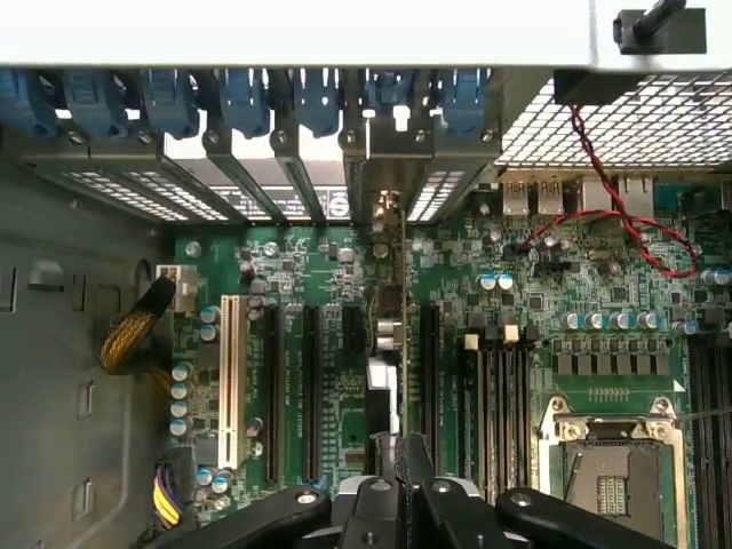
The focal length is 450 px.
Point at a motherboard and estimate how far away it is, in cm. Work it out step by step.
Location: (542, 359)
Edge pixels: (174, 340), (689, 366)
Apparent size = √((689 - 174)² + (366 - 340)²) = 516 px
True size ≈ 27.6 cm
Distance from the camera = focal length × true size / apparent size = 450 × 27.6 / 516 = 24.1 cm
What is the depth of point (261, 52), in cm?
9.3
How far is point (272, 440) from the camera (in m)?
0.232
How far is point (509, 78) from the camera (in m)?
0.126
